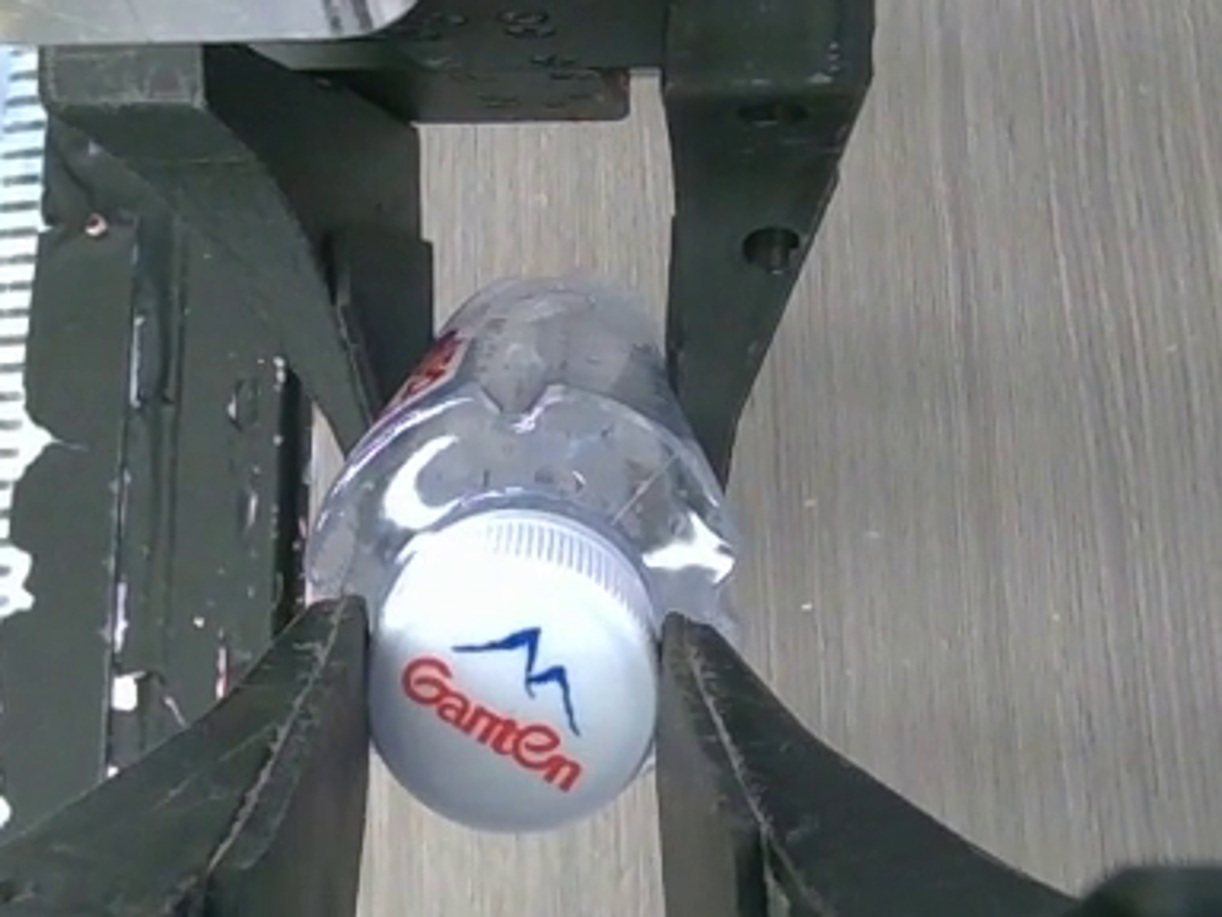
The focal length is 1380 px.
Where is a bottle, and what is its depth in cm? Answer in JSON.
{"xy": [520, 530], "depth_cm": 14.2}
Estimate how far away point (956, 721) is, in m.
0.439
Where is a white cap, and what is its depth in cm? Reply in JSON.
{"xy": [510, 676], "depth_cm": 14.0}
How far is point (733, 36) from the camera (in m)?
0.147
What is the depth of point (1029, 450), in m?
0.452
